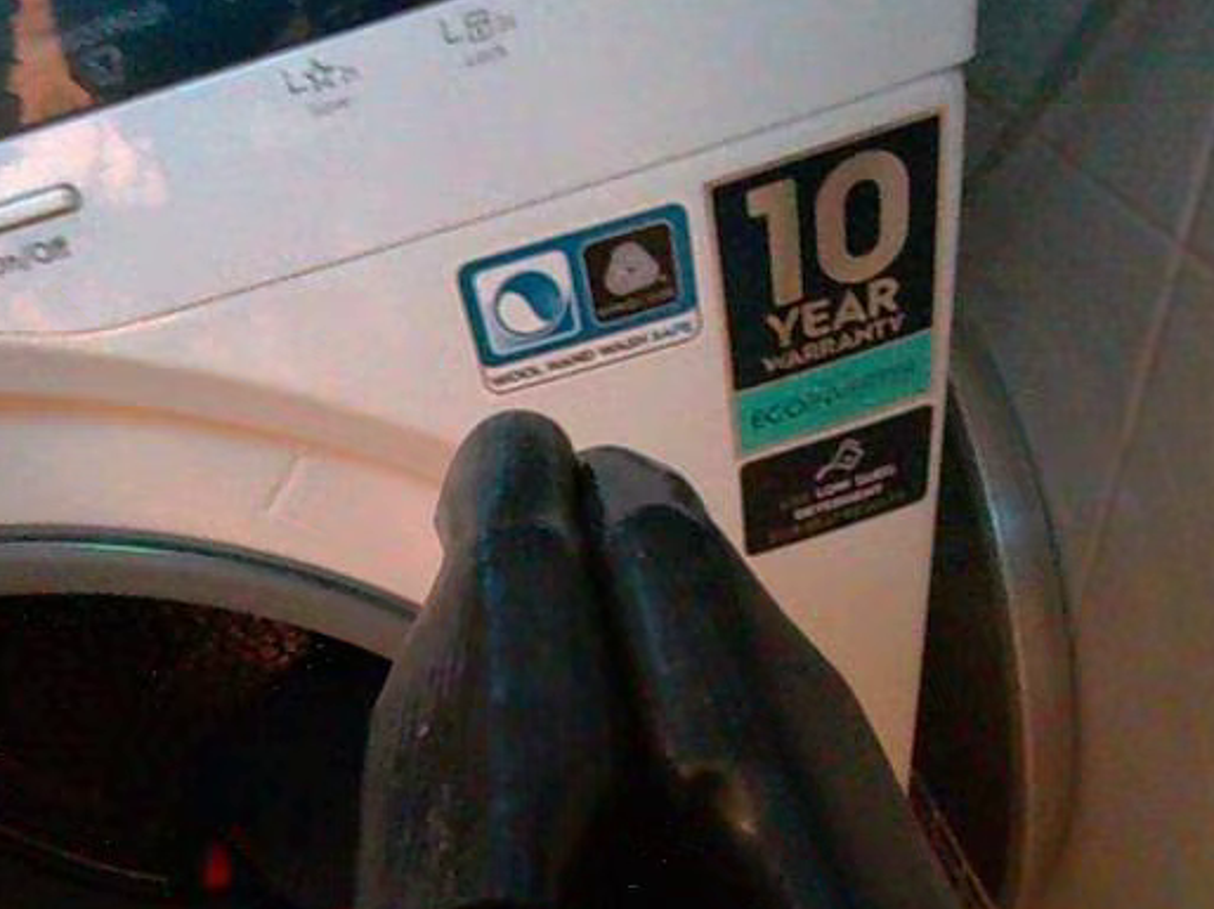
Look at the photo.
What does the warranty sticker located at [834, 258] measure across (cm)? Just the number. 4.8
What depth does the camera see the warranty sticker located at [834, 258] at (cm)? Just the number. 20.5
